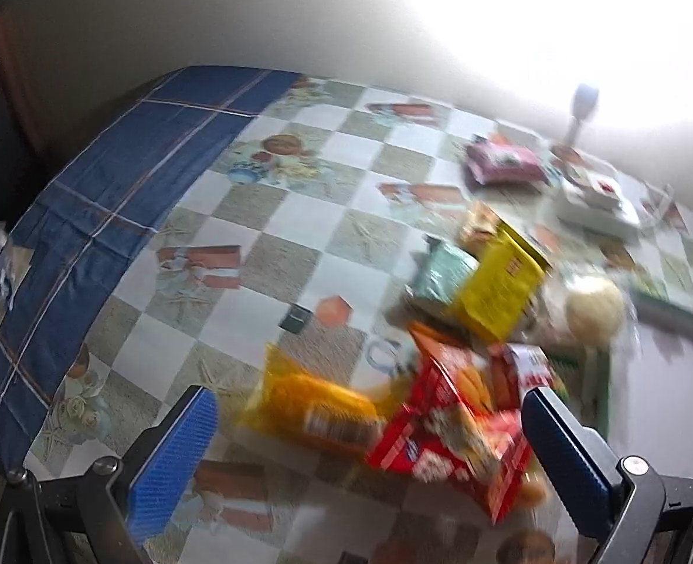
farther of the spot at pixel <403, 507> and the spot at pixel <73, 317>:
the spot at pixel <73, 317>
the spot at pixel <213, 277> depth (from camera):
12.6in
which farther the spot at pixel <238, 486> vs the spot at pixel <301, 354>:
the spot at pixel <301, 354>
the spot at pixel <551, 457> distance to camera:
3.1in
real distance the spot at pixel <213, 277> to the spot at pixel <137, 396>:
5.1in
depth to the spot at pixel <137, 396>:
10.1in
